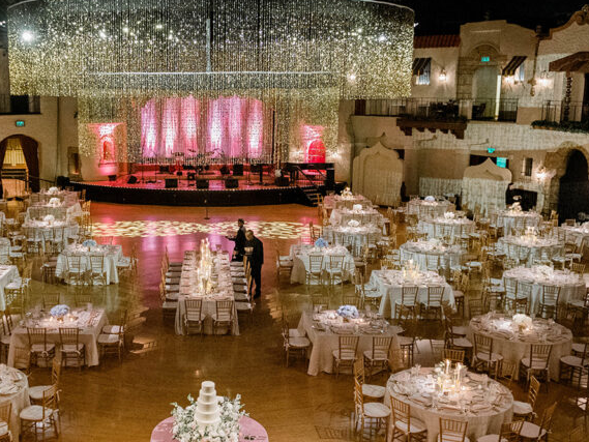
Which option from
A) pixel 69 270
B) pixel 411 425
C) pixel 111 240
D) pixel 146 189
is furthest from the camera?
pixel 146 189

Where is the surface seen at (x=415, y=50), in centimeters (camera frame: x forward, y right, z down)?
(2664, 427, -610)

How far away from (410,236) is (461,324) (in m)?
6.80

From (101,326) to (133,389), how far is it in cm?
158

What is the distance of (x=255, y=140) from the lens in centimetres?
2975

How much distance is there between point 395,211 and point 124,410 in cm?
1259

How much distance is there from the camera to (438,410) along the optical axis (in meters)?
7.87

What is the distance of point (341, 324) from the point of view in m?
10.4

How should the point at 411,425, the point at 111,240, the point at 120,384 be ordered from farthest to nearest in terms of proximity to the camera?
the point at 111,240, the point at 120,384, the point at 411,425

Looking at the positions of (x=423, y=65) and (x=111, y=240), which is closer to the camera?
(x=111, y=240)

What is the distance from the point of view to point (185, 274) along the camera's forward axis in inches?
498

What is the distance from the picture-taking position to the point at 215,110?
28969 mm

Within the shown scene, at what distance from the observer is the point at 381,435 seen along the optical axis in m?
8.50

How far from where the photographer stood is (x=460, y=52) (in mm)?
25769

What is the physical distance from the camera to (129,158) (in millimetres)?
27554

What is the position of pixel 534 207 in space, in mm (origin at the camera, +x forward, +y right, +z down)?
(22922, 7189, -407)

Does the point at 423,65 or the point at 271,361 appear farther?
the point at 423,65

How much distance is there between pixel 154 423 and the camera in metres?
8.43

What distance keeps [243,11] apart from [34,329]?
21.2ft

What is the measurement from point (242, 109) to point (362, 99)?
502 cm

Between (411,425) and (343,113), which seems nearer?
(411,425)

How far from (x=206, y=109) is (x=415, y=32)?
8.34m

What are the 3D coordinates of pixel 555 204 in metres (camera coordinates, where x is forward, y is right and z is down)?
(23.04, 7.83, -0.50)
